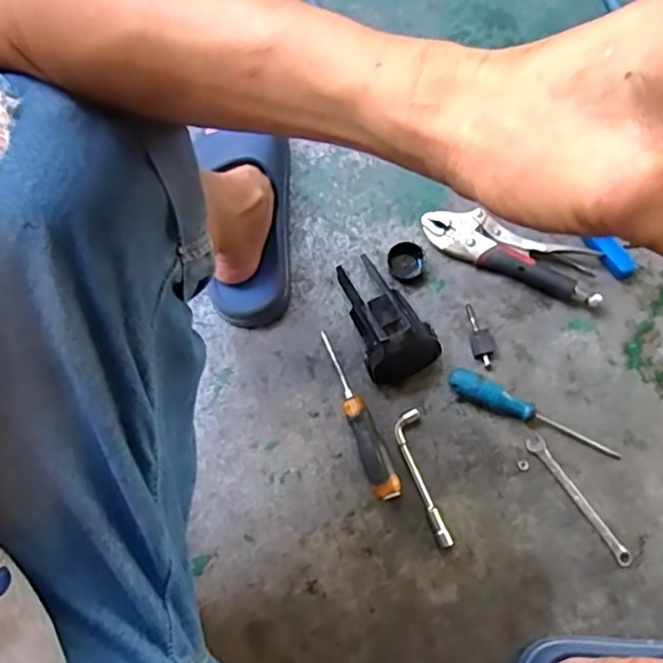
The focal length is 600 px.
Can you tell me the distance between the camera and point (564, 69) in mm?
170

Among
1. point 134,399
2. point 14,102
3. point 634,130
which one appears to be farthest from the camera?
point 134,399

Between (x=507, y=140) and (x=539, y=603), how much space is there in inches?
22.50

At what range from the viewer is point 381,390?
67.0 cm

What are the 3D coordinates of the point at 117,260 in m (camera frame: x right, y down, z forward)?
(-0.095, -0.032, 0.268)

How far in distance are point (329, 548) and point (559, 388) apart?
1.006 feet

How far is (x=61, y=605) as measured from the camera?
313 millimetres

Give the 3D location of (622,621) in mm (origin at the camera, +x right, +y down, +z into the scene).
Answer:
(294, 293, 597)

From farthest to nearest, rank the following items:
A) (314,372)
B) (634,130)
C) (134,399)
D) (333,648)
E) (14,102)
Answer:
(314,372), (333,648), (134,399), (14,102), (634,130)

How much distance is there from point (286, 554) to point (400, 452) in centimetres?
16.1

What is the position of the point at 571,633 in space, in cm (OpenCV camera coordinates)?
(24.1, 30.4, 59.5)

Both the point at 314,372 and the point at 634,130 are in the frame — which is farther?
the point at 314,372

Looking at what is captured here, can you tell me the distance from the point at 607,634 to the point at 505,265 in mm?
398

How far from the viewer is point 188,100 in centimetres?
25.5

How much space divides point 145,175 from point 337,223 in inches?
17.87

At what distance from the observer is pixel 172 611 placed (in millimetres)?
340

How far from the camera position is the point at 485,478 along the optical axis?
2.103ft

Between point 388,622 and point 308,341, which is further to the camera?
point 308,341

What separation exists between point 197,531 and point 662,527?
19.14 inches

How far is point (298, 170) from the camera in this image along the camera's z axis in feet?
2.454

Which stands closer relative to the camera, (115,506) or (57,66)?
(57,66)

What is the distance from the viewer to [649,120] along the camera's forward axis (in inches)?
6.27

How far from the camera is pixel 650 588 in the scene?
1.989ft
